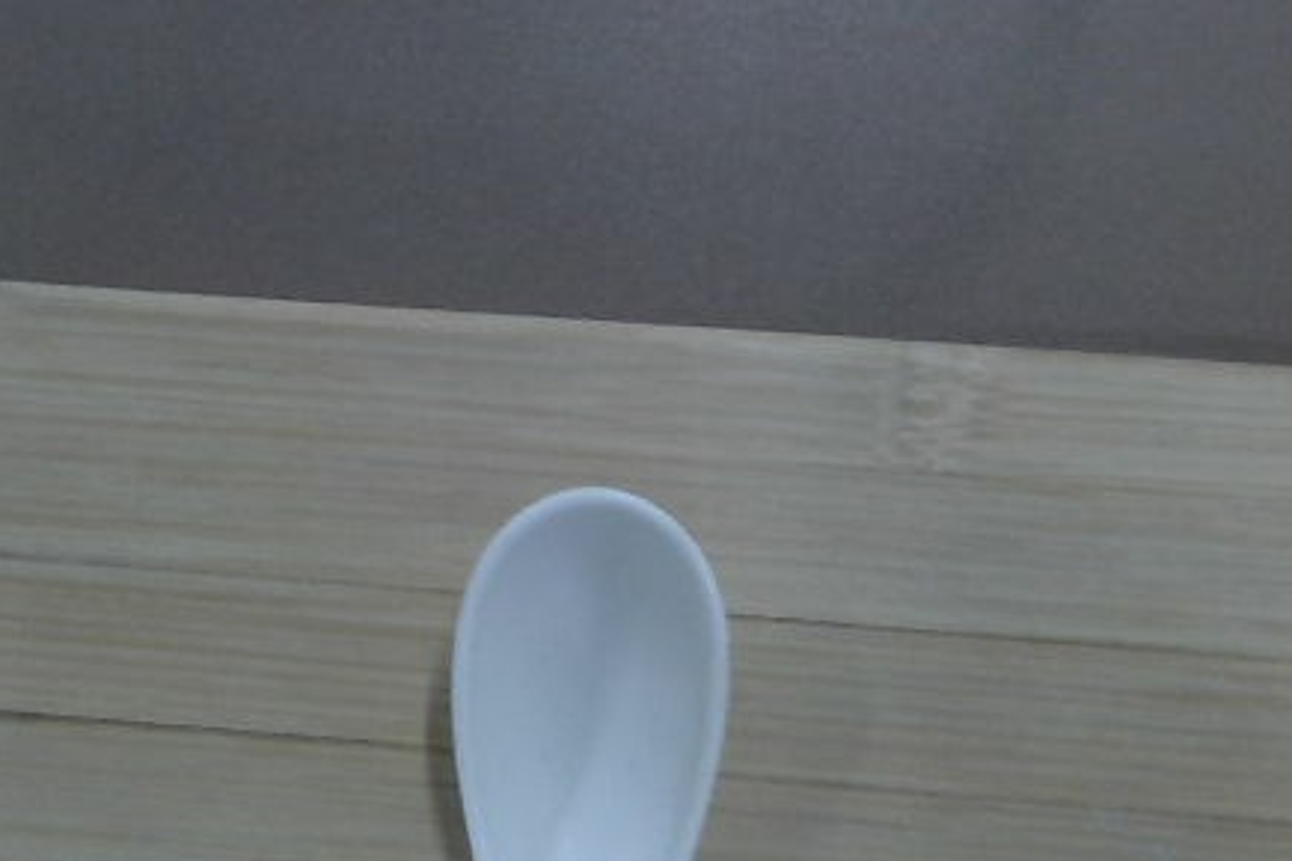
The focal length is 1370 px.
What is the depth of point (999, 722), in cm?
19.8
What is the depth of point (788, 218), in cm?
21.5
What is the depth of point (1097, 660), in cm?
19.8
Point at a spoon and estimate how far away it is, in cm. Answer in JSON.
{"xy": [592, 630], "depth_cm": 18.6}
